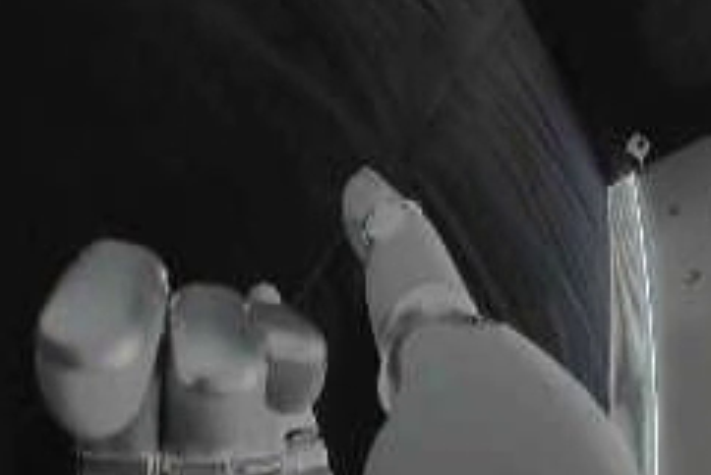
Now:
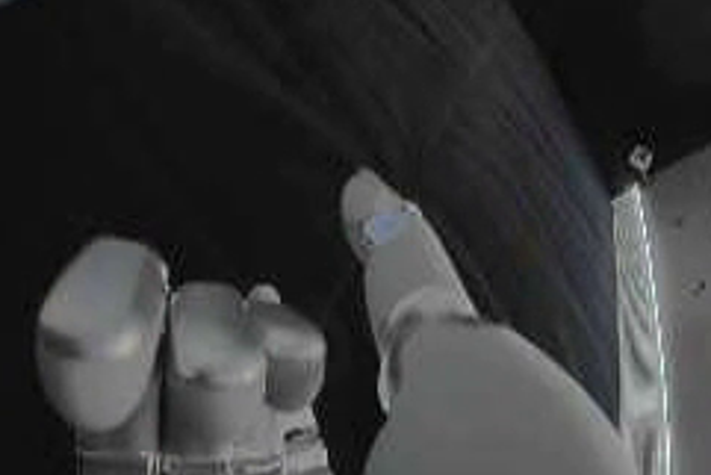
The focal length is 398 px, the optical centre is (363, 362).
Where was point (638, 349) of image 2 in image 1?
[630, 339]
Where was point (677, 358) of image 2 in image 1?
[669, 350]
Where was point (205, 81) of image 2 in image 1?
[194, 41]
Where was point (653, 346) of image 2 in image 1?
[645, 337]
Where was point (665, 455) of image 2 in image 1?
[653, 447]
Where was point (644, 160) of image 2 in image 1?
[642, 149]
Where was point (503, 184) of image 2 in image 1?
[498, 162]
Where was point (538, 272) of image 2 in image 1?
[532, 254]
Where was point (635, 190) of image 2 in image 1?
[632, 177]
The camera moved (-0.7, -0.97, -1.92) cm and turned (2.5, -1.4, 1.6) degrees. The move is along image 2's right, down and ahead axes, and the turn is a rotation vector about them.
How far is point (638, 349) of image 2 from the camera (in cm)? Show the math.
Match in image 1: (630, 339)
Lens distortion: too large to triangulate
Depth by eye: about 182.6 cm
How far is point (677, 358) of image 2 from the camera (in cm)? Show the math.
Match in image 1: (669, 350)
Lens distortion: too large to triangulate
Depth by eye: about 159.8 cm
